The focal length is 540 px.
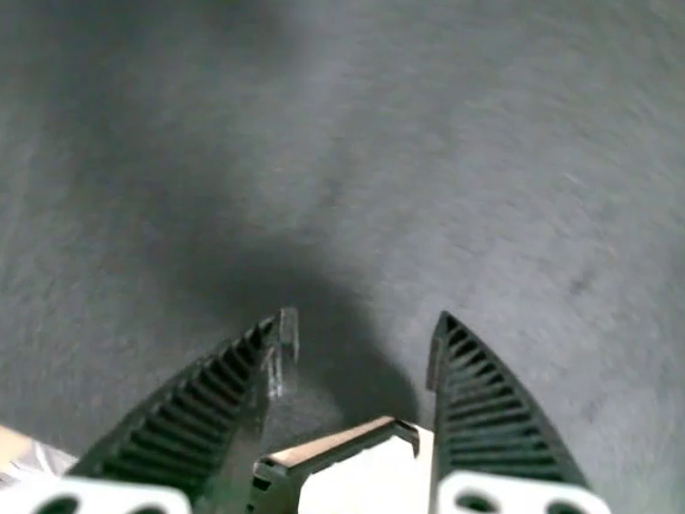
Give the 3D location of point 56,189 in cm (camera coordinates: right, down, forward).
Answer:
(-11.3, -2.7, 21.0)

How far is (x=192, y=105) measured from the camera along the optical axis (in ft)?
0.657

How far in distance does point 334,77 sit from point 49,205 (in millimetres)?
123

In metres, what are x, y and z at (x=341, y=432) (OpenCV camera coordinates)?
(-0.001, 0.080, 0.246)

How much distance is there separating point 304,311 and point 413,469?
0.286 feet

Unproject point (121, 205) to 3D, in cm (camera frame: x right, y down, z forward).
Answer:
(-8.8, -2.0, 21.3)

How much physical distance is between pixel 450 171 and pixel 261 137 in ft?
0.241

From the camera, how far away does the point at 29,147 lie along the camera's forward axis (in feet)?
0.673

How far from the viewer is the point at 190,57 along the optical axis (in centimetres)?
19.5

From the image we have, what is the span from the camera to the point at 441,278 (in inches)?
8.77

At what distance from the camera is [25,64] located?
19.5 centimetres

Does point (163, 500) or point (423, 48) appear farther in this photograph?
point (423, 48)

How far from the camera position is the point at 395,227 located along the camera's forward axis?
216mm

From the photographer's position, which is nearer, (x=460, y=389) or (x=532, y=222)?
(x=460, y=389)

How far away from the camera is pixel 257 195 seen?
0.693 ft

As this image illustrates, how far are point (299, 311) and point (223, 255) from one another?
0.039 metres

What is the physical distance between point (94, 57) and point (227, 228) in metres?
0.078

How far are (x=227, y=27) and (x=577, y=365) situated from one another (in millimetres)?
196

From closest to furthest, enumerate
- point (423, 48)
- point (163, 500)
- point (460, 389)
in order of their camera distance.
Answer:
1. point (163, 500)
2. point (460, 389)
3. point (423, 48)

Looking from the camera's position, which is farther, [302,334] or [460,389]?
[302,334]

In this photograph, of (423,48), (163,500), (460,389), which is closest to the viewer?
(163,500)

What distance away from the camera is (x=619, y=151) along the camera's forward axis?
206 mm

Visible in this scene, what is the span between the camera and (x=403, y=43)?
19.4 cm
